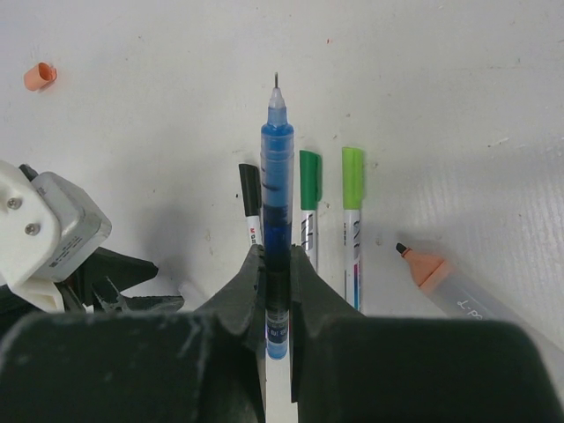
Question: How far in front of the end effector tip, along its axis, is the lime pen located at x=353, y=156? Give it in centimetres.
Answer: 8.7

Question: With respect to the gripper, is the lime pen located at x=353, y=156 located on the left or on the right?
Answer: right

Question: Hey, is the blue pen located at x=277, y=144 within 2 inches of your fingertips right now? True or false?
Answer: false

